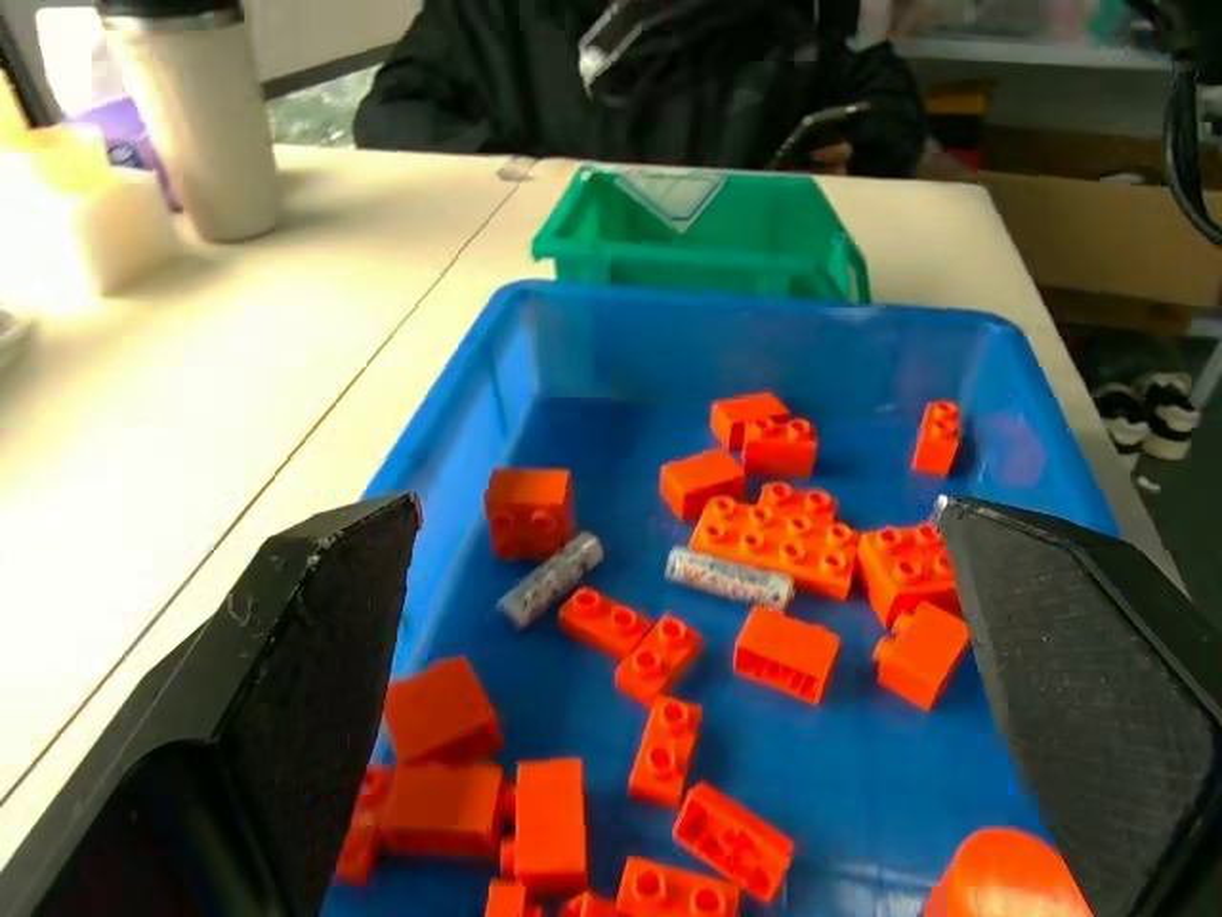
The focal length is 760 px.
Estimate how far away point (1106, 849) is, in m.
0.07
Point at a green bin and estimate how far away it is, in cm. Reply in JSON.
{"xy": [766, 234], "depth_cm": 45.0}
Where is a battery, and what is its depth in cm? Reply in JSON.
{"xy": [718, 577], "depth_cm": 26.6}
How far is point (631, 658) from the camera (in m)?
0.24
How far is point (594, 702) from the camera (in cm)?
23.9
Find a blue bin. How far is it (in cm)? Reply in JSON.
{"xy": [592, 381], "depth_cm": 36.9}
